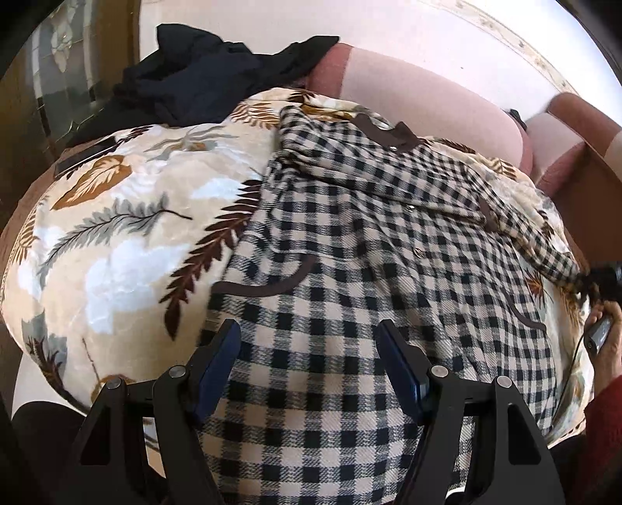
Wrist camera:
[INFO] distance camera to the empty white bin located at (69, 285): No empty white bin in this image.
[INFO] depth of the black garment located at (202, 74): 0.351 metres.
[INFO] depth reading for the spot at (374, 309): 0.200 metres.
